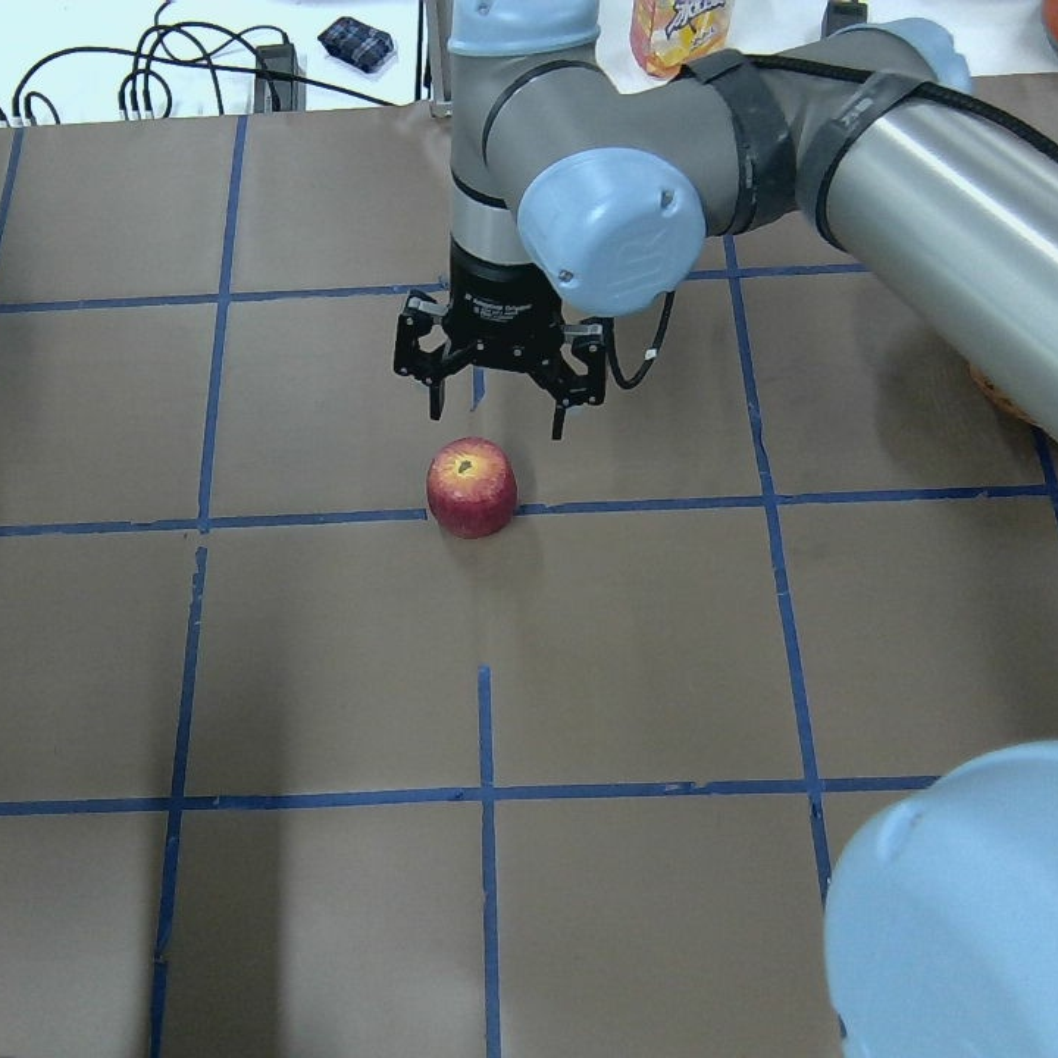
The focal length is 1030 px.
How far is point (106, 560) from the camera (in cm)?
88.9
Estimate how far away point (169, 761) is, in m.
0.809
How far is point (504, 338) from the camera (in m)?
0.659
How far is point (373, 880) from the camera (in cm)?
76.7
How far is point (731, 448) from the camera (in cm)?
89.9
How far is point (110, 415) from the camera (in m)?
0.947
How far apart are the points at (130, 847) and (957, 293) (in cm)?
67.6
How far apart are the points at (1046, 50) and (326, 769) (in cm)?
112.6
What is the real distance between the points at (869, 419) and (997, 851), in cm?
75.2
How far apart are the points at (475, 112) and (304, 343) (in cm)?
46.9
